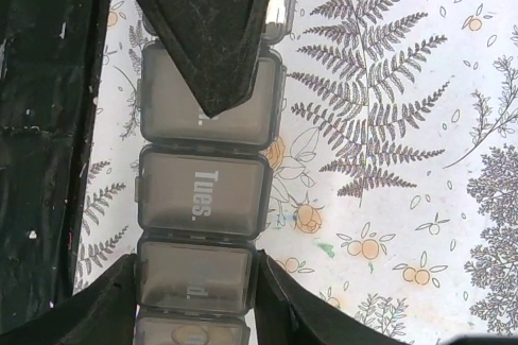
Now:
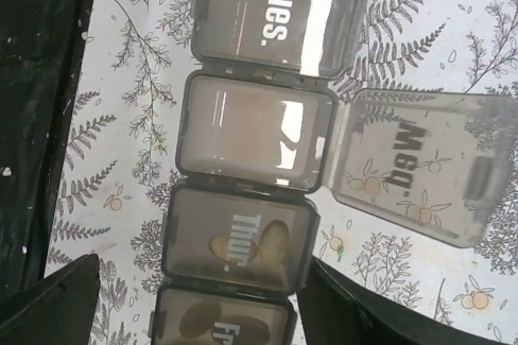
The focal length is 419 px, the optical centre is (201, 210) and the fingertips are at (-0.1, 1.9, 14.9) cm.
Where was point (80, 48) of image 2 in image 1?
[92, 113]
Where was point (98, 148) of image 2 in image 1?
[110, 214]
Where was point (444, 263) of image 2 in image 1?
[439, 324]
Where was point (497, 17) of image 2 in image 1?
[505, 72]
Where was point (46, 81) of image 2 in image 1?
[62, 150]
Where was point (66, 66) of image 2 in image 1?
[79, 134]
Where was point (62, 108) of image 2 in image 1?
[78, 172]
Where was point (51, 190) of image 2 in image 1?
[72, 248]
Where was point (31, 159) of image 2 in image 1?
[52, 223]
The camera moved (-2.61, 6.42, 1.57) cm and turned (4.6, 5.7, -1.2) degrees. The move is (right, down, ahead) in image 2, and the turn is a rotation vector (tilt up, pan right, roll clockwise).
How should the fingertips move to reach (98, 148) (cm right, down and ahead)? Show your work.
Same point in image 1: (110, 214)
Lens distortion: small
Corrected for the turn = (110, 214) rotated by (-4.6, -5.7, 1.2) degrees = (64, 246)
Parallax in y = 246 - 148 = 98 px
Pixels from centre = 246 - 210 = 36 px
Depth = (focal length * move down - pixels from centre * move ahead) / parallax = (419 * 6.42 - 36 * 1.57) / 98 = (2689.98 - 56.52) / 98 = 2633.46 / 98 = 26.9 cm
Right of the camera = (x - centre x) * depth / focal length = (98 - 201) * 26.9 / 419 = -6.6 cm
Down from the camera = (y - centre y) * depth / focal length = (148 - 210) * 26.9 / 419 = -4.0 cm
From the fingertips = (right, down, depth) - fingertips = (-6.6, -4.0, 26.9) - (-0.1, 1.9, 14.9) = (-6.5, -5.9, 12.0) cm
Would the fingertips close on that exact spot? no
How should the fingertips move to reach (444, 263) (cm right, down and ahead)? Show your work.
Same point in image 1: (439, 324)
Lens distortion: small
Corrected for the turn = (439, 324) rotated by (-4.6, -5.7, 1.2) degrees = (389, 359)
Parallax in y = 359 - 263 = 96 px
Pixels from centre = 359 - 210 = 149 px
Depth = (focal length * move down - pixels from centre * move ahead) / parallax = (419 * 6.42 - 149 * 1.57) / 96 = (2689.98 - 233.93) / 96 = 2456.05 / 96 = 25.6 cm
Right of the camera: about 15.1 cm
Down from the camera: about 3.3 cm
From the fingertips = (right, down, depth) - fingertips = (15.1, 3.3, 25.6) - (-0.1, 1.9, 14.9) = (15.2, 1.4, 10.7) cm
Would the fingertips close on that exact spot? no
